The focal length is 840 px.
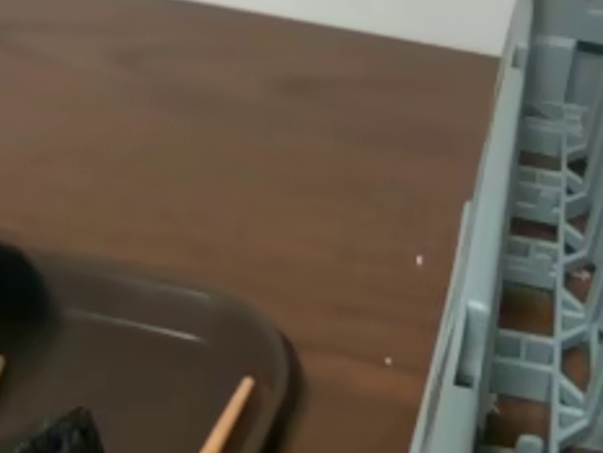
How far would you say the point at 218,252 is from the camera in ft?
1.307

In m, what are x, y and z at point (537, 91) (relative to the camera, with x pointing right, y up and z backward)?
(0.144, 0.082, -0.496)

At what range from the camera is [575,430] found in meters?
0.292

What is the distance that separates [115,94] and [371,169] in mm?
159

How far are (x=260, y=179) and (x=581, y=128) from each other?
187 mm

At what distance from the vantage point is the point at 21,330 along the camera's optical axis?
1.149 ft

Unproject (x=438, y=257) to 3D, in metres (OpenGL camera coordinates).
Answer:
(0.066, -0.015, -0.400)

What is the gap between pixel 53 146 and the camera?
0.465 metres

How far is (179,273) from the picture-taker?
38.6cm

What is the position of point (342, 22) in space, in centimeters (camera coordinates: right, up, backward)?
(3.2, 15.0, -61.5)

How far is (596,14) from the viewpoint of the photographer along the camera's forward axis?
0.470m

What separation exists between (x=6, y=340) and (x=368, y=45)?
0.340m

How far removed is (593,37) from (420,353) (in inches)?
9.64

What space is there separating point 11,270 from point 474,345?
0.748 ft

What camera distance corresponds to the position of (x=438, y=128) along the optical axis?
503 millimetres

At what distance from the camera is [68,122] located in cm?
48.5

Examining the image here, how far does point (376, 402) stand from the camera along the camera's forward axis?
0.326m
